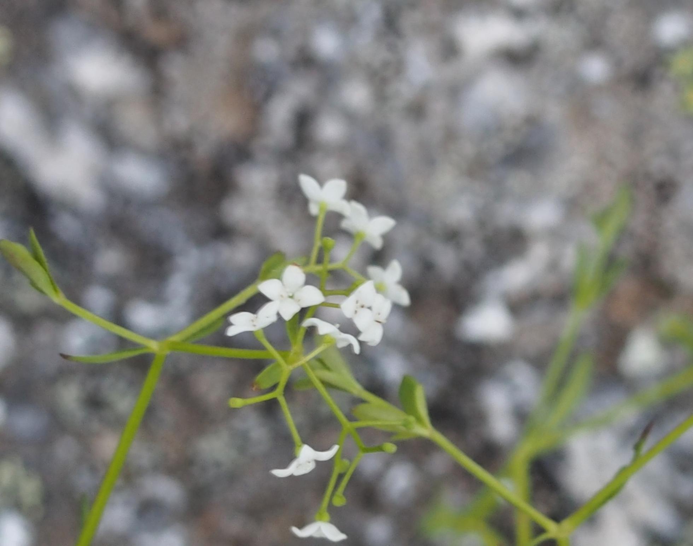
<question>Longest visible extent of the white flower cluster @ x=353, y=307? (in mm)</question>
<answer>18mm</answer>
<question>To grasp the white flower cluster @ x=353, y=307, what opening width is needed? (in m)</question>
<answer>0.009m</answer>
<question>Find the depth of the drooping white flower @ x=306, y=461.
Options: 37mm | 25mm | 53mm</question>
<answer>53mm</answer>
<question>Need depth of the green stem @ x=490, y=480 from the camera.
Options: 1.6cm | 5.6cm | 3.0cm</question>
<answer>5.6cm</answer>
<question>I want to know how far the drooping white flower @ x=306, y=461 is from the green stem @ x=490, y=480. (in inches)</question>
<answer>0.4in</answer>
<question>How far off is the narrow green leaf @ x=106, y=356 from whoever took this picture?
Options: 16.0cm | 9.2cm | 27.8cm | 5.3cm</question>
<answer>5.3cm</answer>
